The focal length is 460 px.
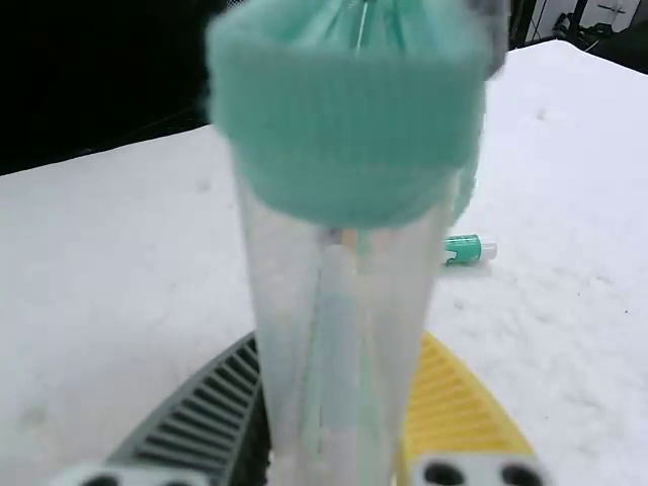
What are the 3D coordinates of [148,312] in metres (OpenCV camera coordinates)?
(-0.118, 0.046, 0.305)

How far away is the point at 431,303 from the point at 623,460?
0.425ft

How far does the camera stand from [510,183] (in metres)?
0.409

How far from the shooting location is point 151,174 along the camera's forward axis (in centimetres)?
43.0

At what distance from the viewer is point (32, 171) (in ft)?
1.434

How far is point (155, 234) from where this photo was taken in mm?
365

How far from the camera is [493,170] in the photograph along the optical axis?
16.72 inches

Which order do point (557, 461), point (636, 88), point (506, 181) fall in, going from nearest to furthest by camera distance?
point (557, 461) → point (506, 181) → point (636, 88)

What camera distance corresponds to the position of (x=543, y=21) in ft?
7.782

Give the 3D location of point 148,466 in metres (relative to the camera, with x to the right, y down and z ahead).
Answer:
(-0.032, 0.040, 0.083)

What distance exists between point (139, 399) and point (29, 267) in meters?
0.157

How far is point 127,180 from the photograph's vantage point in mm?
423

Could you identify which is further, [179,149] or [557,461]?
[179,149]

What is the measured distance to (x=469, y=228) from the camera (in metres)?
0.365

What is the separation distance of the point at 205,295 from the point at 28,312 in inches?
4.60

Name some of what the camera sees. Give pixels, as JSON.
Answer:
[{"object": "pouch", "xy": [345, 132]}]

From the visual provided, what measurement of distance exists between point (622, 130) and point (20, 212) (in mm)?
584

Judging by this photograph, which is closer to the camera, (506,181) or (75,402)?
(75,402)
